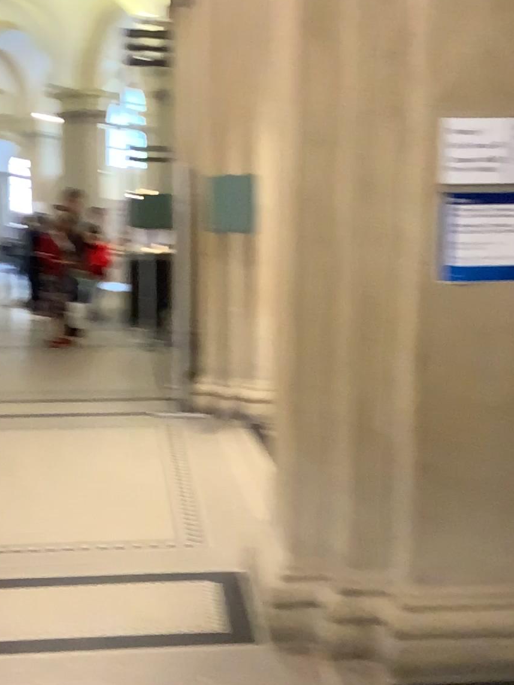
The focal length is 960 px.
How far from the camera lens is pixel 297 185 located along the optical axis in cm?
335

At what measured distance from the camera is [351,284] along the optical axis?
10.7ft

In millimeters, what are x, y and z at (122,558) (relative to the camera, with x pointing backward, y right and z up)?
(-4272, -604, -972)

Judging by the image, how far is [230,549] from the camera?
438 centimetres

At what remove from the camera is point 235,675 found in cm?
317

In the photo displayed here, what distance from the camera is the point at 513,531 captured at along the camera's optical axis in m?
3.24

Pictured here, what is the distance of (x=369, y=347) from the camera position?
3.25 meters

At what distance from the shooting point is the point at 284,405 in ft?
11.5

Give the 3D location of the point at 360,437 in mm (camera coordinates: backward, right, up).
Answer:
(-3313, 356, -327)

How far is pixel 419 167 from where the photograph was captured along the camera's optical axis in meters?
3.07

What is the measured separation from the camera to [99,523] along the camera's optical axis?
462 centimetres

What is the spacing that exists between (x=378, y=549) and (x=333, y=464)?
329 mm

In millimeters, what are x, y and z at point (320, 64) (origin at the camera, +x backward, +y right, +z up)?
(-3248, 212, 936)
